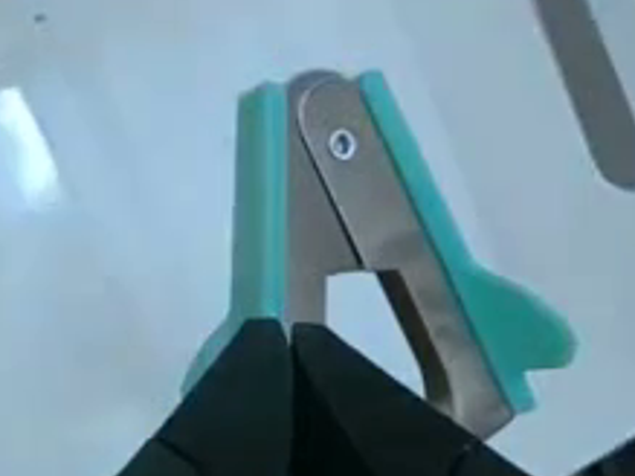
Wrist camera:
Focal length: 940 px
- between point <497, 44> and point <543, 468> which is further from camera
Tell me briefly.
- For point <497, 44> versus point <543, 468>, the deeper object is point <497, 44>.
- depth from camera for point <294, 149>
(Unit: inches) Tell me briefly.
- The distance from the camera to point <294, 149> is 5.0in.
- For this image, determine the depth of point <413, 396>. (Unit: inches) Tell me briefly.
- Relative to the camera, point <413, 396> sits at a depth of 3.3in.
